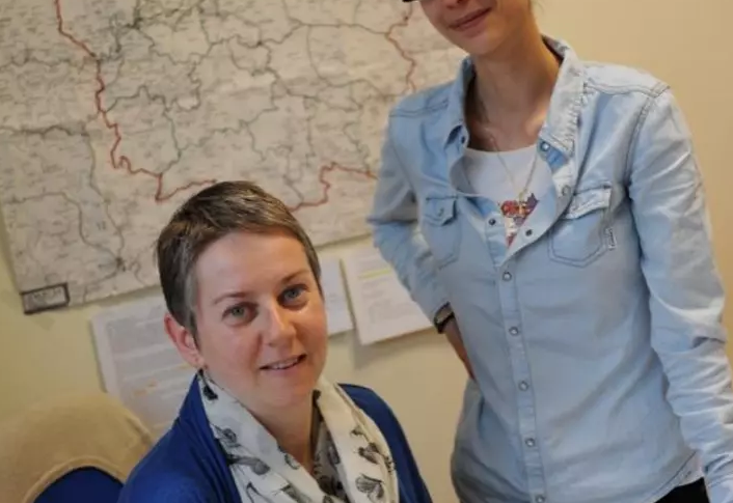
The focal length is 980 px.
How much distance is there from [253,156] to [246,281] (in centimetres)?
78

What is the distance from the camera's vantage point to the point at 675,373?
3.96 feet

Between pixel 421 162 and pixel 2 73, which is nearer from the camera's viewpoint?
pixel 421 162

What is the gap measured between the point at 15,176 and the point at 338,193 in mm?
605

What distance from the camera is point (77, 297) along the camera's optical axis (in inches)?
70.2

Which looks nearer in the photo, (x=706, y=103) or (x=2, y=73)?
(x=2, y=73)

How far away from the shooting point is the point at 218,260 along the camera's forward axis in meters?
1.14

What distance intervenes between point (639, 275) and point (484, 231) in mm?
204

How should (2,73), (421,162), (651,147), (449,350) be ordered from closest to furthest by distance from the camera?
(651,147) < (421,162) < (2,73) < (449,350)

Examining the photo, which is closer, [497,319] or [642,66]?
[497,319]

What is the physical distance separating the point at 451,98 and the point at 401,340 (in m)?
0.77

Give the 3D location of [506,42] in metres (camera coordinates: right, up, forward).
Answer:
(0.18, 0.27, 1.26)

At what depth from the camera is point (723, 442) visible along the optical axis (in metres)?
1.16

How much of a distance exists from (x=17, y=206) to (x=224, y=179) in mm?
375

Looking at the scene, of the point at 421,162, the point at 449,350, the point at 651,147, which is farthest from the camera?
the point at 449,350

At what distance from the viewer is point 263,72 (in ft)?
6.13

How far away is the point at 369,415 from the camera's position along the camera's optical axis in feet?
4.59

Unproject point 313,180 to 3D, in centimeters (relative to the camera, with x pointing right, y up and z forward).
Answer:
(-10, 14, 193)

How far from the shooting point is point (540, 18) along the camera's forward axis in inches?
83.7

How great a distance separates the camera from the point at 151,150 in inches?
71.1

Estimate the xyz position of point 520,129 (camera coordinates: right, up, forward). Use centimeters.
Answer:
(21, 16, 132)

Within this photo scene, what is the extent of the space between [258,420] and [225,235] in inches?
9.2

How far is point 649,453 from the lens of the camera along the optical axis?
1280 mm
